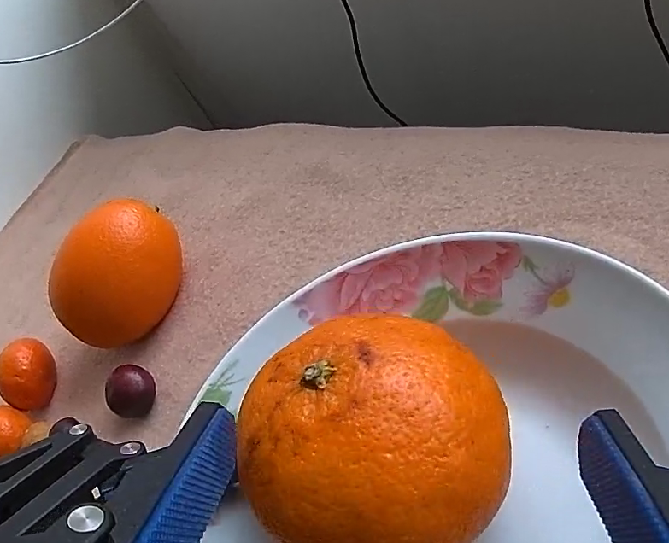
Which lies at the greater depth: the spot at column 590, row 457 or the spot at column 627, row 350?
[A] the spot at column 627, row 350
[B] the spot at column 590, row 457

A

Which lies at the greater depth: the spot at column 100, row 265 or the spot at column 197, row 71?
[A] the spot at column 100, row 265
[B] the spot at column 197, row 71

B

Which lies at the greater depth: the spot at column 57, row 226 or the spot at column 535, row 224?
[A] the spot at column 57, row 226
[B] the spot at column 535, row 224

A

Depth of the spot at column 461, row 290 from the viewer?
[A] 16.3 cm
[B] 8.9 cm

A

